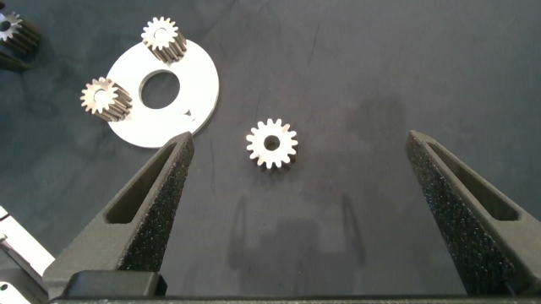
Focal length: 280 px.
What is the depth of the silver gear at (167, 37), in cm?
31.2
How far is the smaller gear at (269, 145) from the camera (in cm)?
27.4
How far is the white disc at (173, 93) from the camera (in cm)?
33.0
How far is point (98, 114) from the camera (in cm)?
28.9
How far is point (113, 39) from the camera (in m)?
0.347
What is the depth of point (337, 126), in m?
0.296
